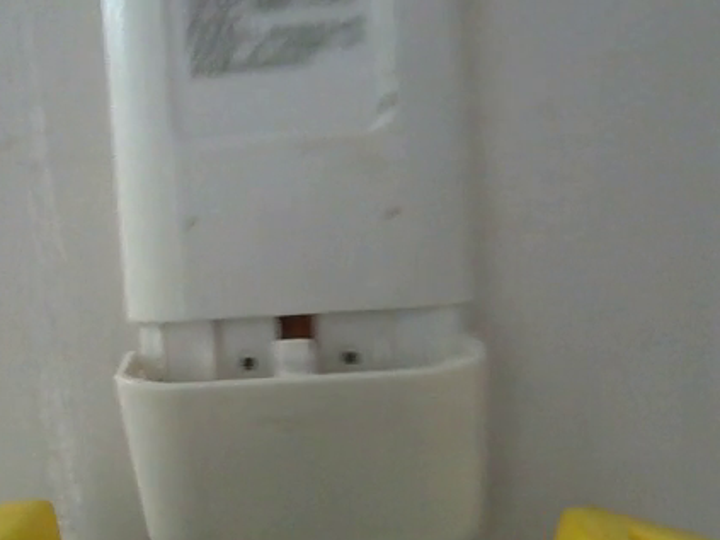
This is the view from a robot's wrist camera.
**how far apart the spot at pixel (334, 278) and the spot at pixel (502, 494)
I need it in centimeters. A rough figure will do.**
5

**How far from the spot at pixel (28, 160) is the white remote control seen at (288, 143) in centimeters? A rough figure will do.**
5

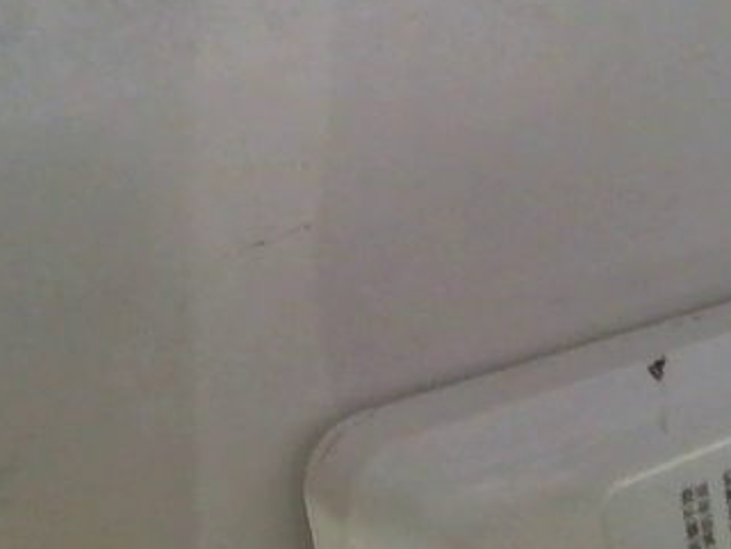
**how far apart the spot at pixel (481, 183) and the table seen at (497, 94)
I need it in centimeters. A rough figure will do.**
1

**How far from the spot at pixel (568, 545) is the spot at pixel (199, 256) in centimeters? A rough figure will do.**
5

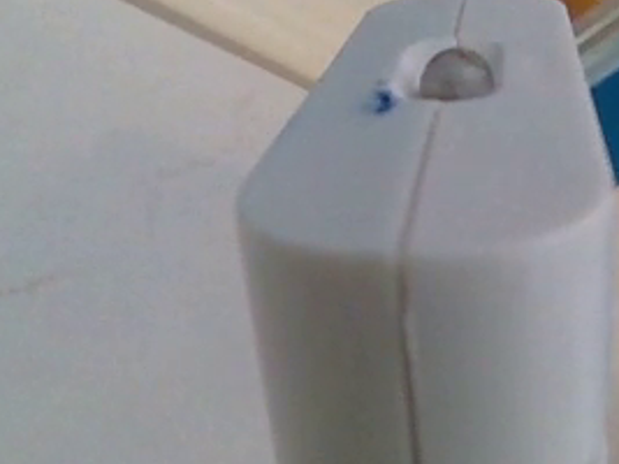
**how far apart the spot at pixel (184, 258) and the remote control seen at (443, 381)
I need it in centimeters. A rough figure will do.**
47

**How far from the spot at pixel (367, 59) is the spot at pixel (82, 52) in centimeters? A rough figure will do.**
49

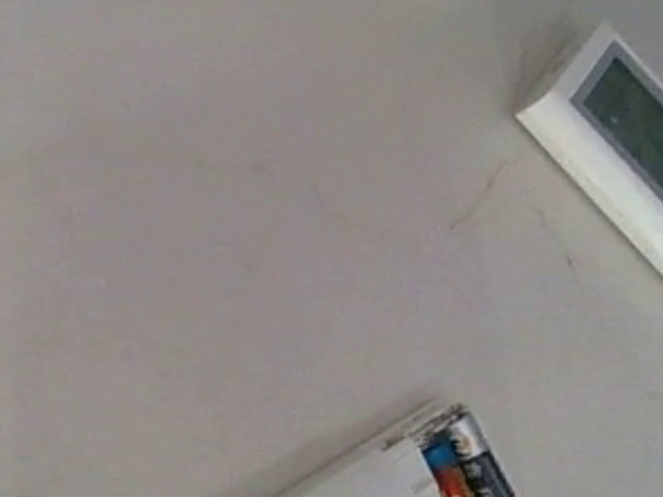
**how far apart the spot at pixel (455, 7) and the spot at pixel (347, 93)
I need it in centimeters. A rough figure will do.**
6

**How far from the spot at pixel (603, 50) is the spot at pixel (97, 410) in centimeters? A rough figure will do.**
20

